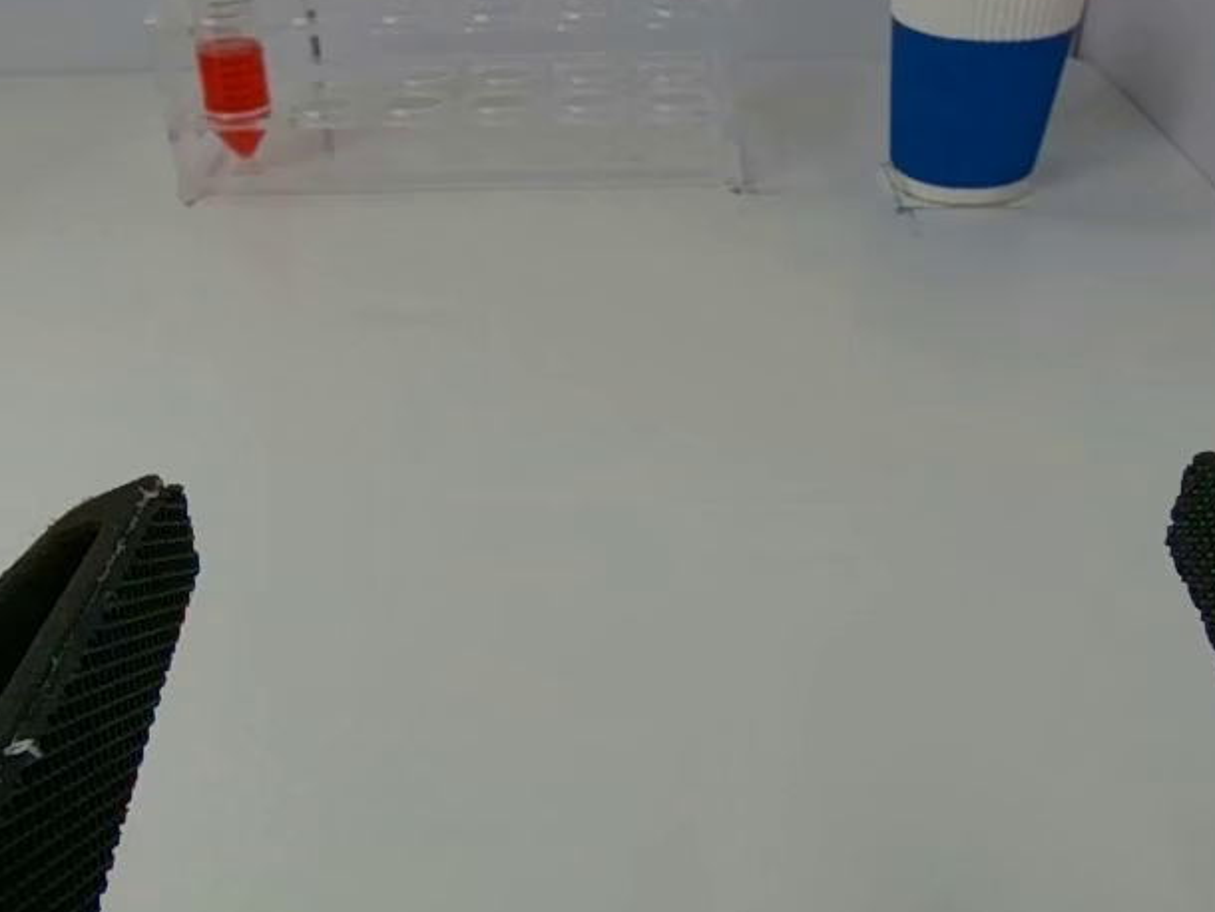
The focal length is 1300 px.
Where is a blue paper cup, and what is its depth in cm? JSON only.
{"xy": [984, 28], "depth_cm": 46.7}
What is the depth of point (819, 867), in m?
0.263
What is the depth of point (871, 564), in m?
0.341
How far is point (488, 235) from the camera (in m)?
0.506
